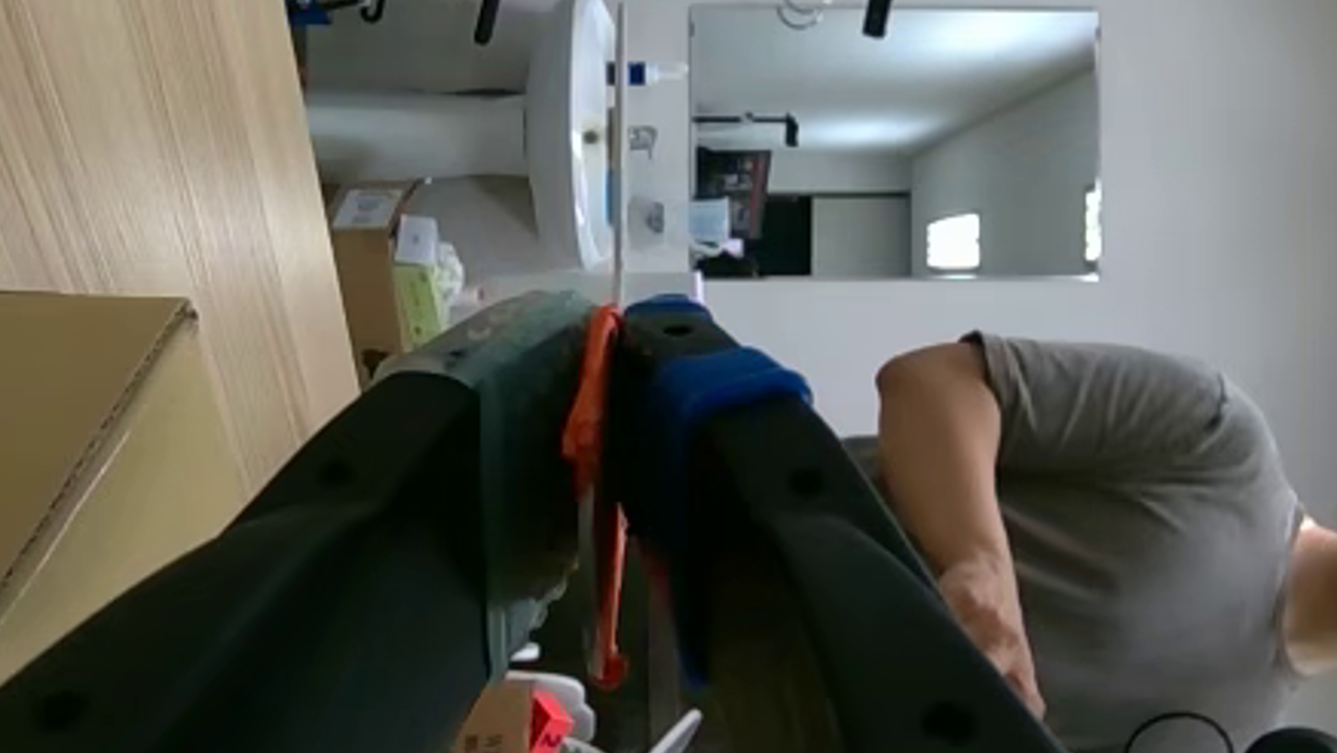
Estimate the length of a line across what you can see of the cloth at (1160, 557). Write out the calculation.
Real size ≈ 33.6 cm
Edges: (1119, 346), (1191, 710)
Size in the image = sqrt((1191 - 1119)^2 + (710 - 346)^2) = 371 px
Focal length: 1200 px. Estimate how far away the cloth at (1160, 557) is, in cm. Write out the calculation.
Distance from the camera = focal length * real size / size in the image = 1200 * 33.6 / 371 = 108.7 cm
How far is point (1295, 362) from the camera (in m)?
2.603
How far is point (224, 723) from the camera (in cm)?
6.5
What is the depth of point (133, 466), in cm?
16.1
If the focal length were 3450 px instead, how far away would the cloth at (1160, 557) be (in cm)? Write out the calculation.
Distance from the camera = focal length * real size / size in the image = 3450 * 33.6 / 371 = 312.5 cm
